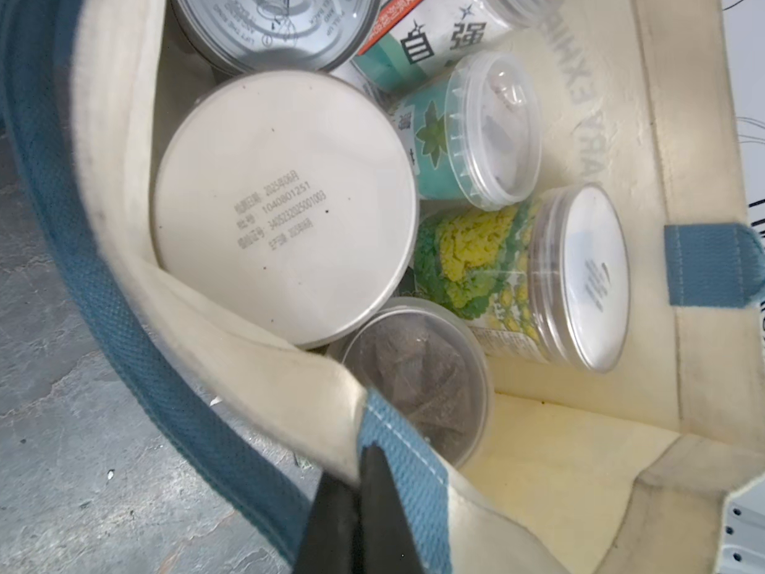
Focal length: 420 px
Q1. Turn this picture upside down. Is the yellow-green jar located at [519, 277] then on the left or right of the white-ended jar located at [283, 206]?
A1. left

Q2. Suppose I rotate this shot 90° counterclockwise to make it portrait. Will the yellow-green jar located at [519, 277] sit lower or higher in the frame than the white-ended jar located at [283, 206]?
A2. higher

